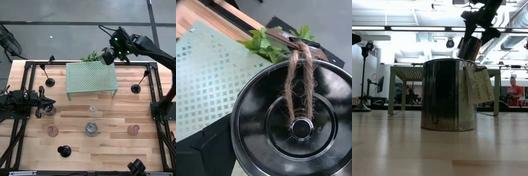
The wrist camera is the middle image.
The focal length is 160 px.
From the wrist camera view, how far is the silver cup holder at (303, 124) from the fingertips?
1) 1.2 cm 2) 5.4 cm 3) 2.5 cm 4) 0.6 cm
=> 3
